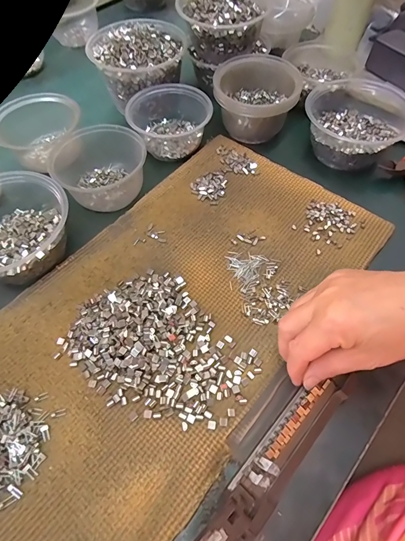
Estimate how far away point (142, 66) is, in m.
0.457
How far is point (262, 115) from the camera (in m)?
0.422
